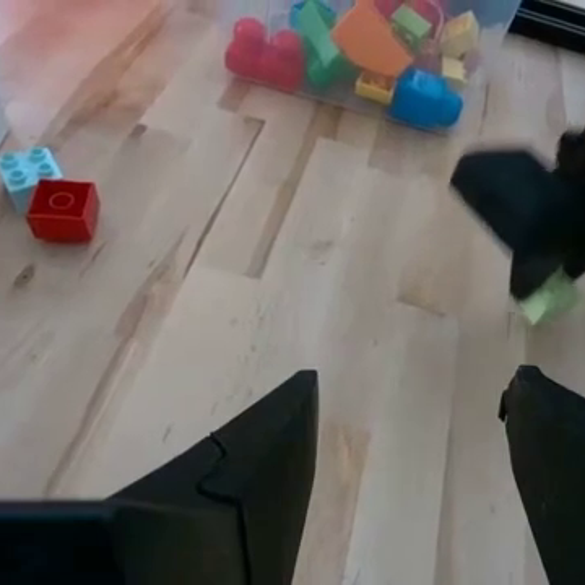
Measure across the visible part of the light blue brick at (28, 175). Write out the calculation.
Real size ≈ 3.3 cm
Edge pixels: (5, 187), (56, 162)
Size in the image = sqrt((56 - 5)^2 + (187 - 162)^2) = 57 px
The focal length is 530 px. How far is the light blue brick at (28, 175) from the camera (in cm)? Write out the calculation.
Depth = focal length * real size / size in the image = 530 * 3.3 / 57 = 30.7 cm
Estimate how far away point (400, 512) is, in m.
0.269
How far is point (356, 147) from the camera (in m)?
0.430
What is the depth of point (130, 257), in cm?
32.6
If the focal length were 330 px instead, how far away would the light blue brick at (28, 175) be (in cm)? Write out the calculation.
Depth = focal length * real size / size in the image = 330 * 3.3 / 57 = 19.1 cm
